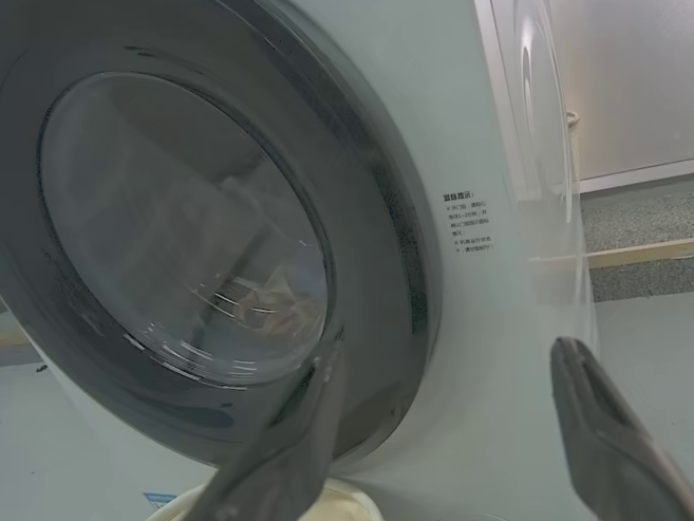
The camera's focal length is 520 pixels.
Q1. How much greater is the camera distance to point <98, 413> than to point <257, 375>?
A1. The depth of point <98, 413> exceeds that of point <257, 375> by 15.1 centimetres.

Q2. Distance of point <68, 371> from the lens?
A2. In this image, the depth of point <68, 371> is roughly 63.4 centimetres.

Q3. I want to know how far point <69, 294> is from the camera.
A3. Relative to the camera, point <69, 294> sits at a depth of 61.6 centimetres.

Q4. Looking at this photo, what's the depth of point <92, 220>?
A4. The picture puts point <92, 220> at a depth of 60.2 centimetres.

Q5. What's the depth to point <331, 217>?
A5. Point <331, 217> sits 40.4 centimetres from the camera.

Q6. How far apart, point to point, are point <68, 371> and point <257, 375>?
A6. The Euclidean distance from point <68, 371> to point <257, 375> measures 21.9 centimetres.

